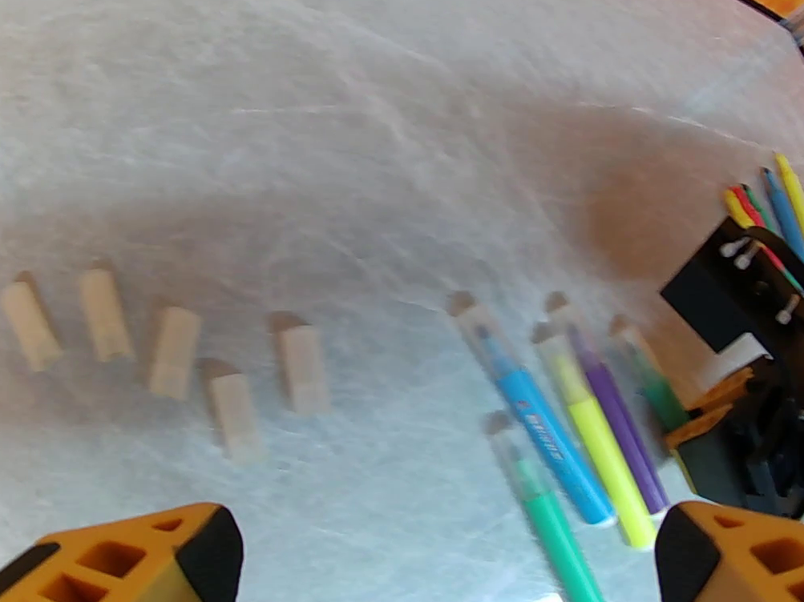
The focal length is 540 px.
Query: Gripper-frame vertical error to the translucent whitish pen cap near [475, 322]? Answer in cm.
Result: down by 6cm
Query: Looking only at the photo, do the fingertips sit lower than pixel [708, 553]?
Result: no
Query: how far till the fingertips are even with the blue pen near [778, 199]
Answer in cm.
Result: 31cm
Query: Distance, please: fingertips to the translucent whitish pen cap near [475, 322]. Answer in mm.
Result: 166mm
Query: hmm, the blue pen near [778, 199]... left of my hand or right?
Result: right
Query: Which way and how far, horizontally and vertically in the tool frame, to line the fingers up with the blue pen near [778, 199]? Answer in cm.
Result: right by 32cm, down by 5cm
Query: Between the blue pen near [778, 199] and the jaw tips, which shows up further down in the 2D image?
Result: the jaw tips
